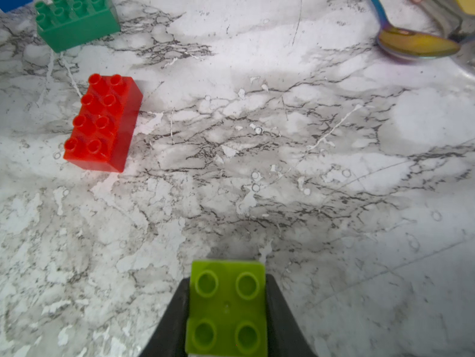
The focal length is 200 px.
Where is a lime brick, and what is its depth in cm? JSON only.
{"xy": [227, 313], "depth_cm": 7.7}
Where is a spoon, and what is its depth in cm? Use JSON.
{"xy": [408, 44], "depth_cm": 13.5}
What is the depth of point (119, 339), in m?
0.107
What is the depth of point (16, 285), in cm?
11.9
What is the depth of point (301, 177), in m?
0.127
